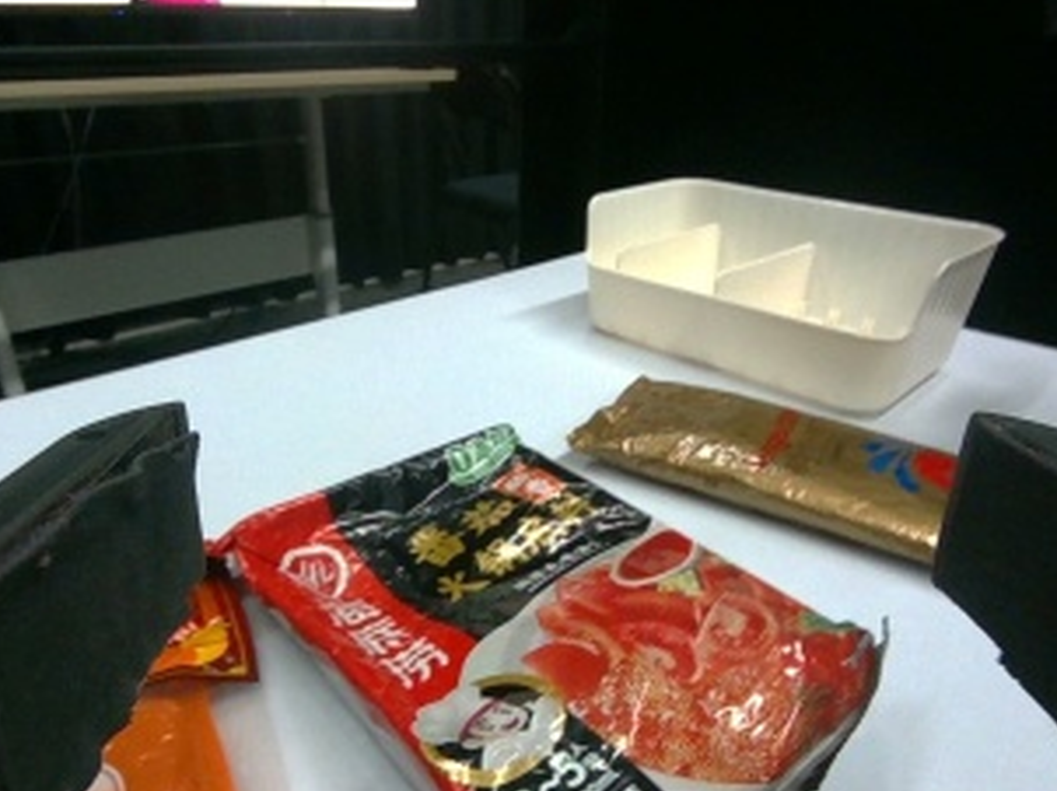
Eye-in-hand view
(1) Which should a helper touch first if told to work through the objects from left to right in this photo, the red-and-black hotpot seasoning pack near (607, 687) or the gold packet near (789, 463)?
Solution: the red-and-black hotpot seasoning pack
(2) Would the left-right distance between the red-and-black hotpot seasoning pack and the gold packet near (789, 463) start shrinking if the red-and-black hotpot seasoning pack rolled toward the right of the picture?
Solution: yes
(3) If pixel size alone were used to judge real size, would that method overestimate or underestimate the gold packet near (789, 463) relative to the red-and-black hotpot seasoning pack?
Solution: underestimate
(4) Were the photo printed and hung upside down on a wall, which of the gold packet near (789, 463) or the red-and-black hotpot seasoning pack would be seen nearer the floor?
Solution: the gold packet
(5) If the screen darkens row by row starting at the bottom, which of the red-and-black hotpot seasoning pack or the gold packet near (789, 463) goes dark first?
Solution: the red-and-black hotpot seasoning pack
